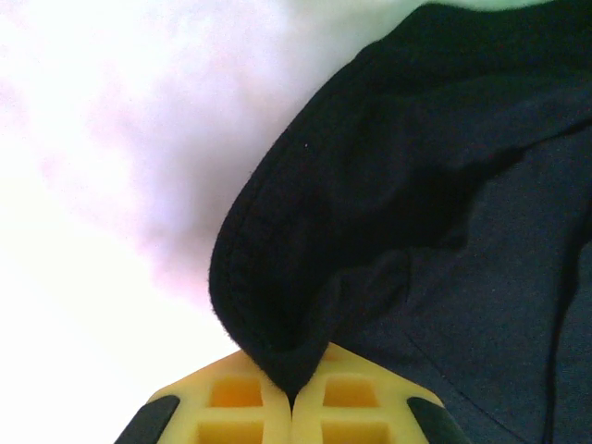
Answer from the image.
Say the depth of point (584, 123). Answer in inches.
~5.6 in.
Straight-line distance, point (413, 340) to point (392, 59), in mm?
~101 mm.
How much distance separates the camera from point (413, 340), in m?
~0.138 m.
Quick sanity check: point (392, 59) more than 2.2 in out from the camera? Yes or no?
Yes.
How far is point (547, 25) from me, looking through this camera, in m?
~0.132 m.
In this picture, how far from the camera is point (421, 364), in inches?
~5.6 in.
